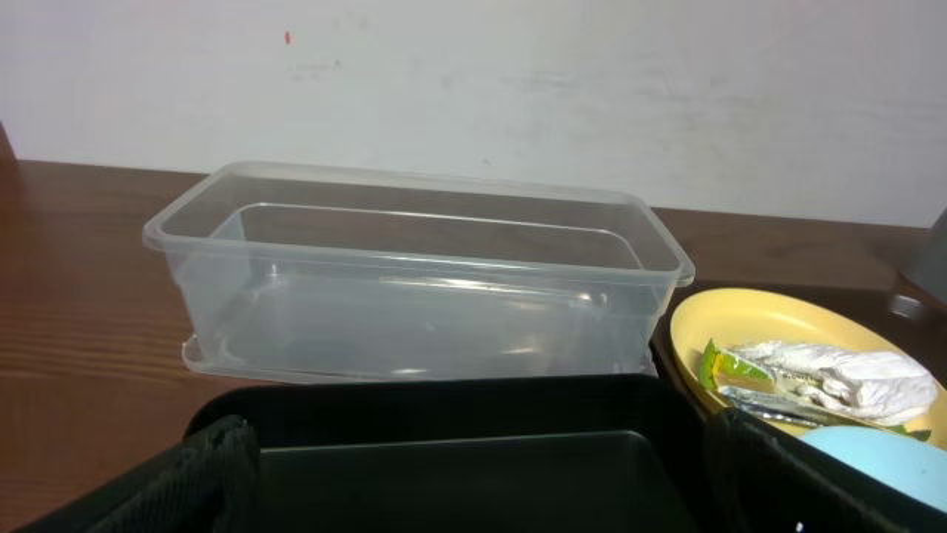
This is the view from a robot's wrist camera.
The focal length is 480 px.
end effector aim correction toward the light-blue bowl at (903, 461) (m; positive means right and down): [0.22, 0.13]
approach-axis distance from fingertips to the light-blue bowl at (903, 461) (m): 0.11
